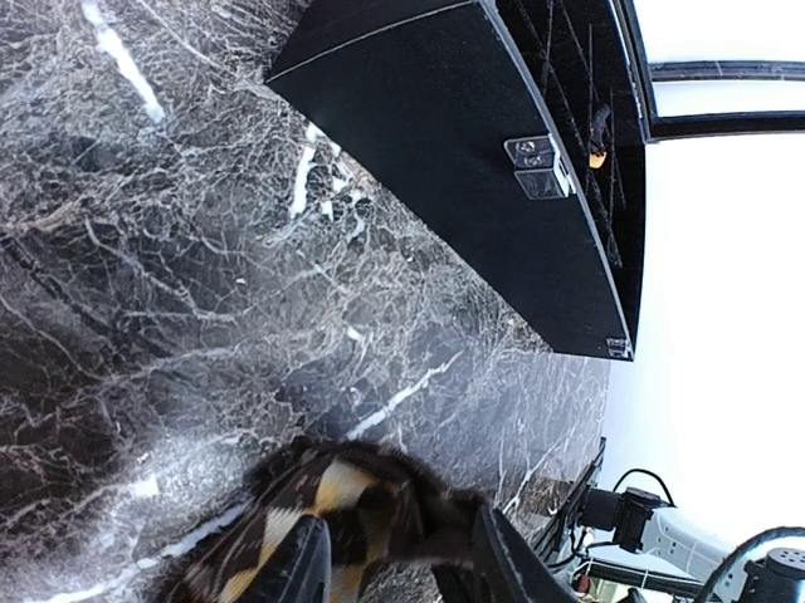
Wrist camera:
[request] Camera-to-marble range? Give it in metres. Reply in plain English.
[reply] About 0.119 m.
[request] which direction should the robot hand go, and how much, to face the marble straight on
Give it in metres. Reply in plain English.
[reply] Shift it 0.053 m left and 0.041 m up.
